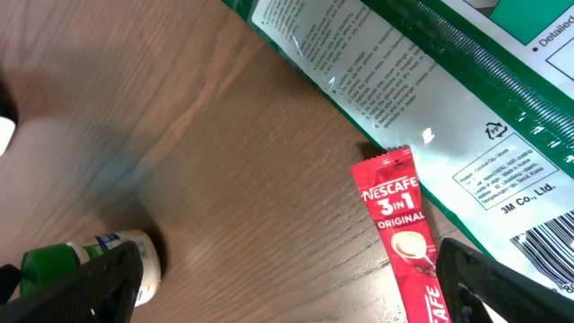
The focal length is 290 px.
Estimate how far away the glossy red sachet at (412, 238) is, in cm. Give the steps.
Real size ≈ 2.7 cm
Edge pixels: (383, 246), (431, 233)
Size in pixels = √((431 − 383)² + (246 − 233)²) = 50 px
Depth = focal length × real size ÷ size in pixels = 290 × 2.7 ÷ 50 = 15.7 cm
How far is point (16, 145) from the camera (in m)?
0.382
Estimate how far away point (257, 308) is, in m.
0.227
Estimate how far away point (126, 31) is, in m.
0.264
